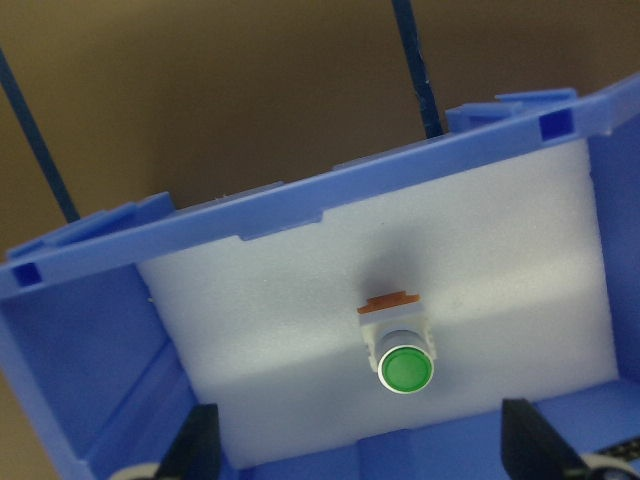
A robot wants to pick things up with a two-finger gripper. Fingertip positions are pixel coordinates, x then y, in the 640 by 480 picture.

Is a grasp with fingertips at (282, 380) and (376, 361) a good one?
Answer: No

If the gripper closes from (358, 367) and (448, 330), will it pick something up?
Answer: Yes

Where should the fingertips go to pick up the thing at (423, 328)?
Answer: [[348, 347], [446, 324]]

